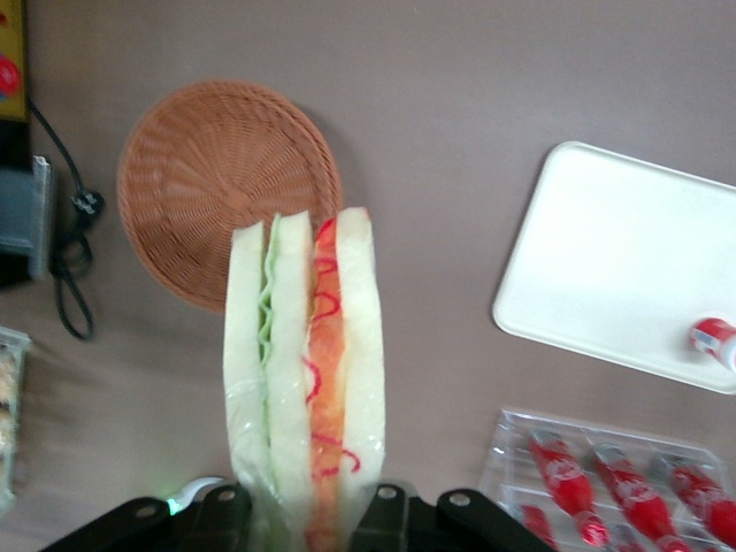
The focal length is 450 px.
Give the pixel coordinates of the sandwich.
(x=305, y=368)
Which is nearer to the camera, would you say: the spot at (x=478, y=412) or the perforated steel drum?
I can't find the perforated steel drum in this picture.
